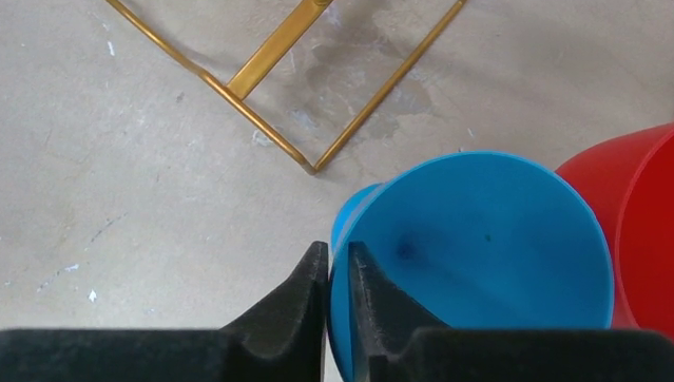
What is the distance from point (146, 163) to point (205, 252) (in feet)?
0.222

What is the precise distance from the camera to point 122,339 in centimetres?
3.4

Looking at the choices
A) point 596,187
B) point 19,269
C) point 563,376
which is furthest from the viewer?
point 19,269

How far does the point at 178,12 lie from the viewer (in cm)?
29.3

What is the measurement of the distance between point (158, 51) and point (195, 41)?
0.95 inches

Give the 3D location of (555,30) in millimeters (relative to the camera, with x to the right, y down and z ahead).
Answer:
(143, -105, 298)

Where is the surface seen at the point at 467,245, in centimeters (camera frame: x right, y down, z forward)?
(4.4, 1.8, 15.3)

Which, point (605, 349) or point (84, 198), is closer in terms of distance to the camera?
point (605, 349)

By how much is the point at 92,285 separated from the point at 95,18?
169 millimetres

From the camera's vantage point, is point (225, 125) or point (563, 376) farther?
point (225, 125)

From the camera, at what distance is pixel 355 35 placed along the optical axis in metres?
0.295

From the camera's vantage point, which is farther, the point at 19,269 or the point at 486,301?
the point at 19,269

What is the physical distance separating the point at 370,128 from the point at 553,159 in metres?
0.121

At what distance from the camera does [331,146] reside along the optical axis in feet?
0.955

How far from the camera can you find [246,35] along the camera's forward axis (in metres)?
0.293

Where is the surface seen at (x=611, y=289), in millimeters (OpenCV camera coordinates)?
(72, 26, 119)

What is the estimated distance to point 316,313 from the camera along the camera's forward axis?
0.349ft

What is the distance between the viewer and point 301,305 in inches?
3.59

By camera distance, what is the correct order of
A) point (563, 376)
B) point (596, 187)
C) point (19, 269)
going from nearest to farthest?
point (563, 376) < point (596, 187) < point (19, 269)

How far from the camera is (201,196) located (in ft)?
0.954

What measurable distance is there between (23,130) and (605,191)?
0.320m

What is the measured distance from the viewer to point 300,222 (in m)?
0.292

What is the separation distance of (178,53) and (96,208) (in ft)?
0.361
